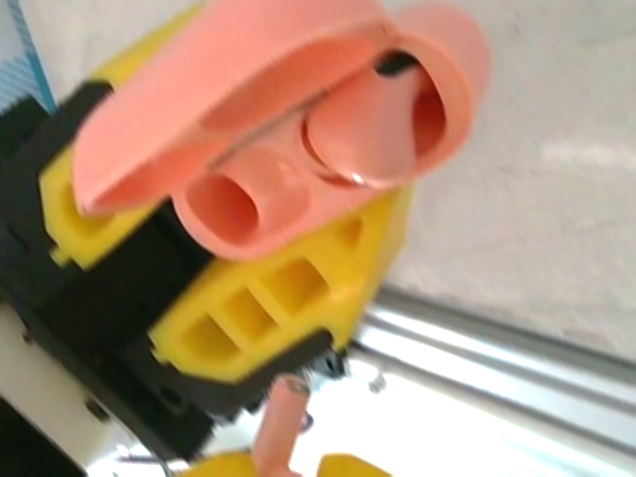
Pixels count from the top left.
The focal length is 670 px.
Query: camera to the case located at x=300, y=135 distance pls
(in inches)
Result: roughly 4.1 inches
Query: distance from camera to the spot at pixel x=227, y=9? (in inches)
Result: roughly 3.2 inches
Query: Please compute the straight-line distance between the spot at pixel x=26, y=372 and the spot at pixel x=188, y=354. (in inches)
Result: roughly 1.9 inches
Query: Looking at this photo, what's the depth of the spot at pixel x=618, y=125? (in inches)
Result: roughly 11.6 inches
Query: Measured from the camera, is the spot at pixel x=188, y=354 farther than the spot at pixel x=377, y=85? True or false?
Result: true
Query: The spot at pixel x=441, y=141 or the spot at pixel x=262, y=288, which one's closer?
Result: the spot at pixel x=441, y=141
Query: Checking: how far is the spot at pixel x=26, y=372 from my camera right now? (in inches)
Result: roughly 6.1 inches
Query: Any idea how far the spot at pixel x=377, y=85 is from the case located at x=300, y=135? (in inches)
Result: roughly 0.7 inches
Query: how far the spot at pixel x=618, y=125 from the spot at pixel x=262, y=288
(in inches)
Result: roughly 8.8 inches
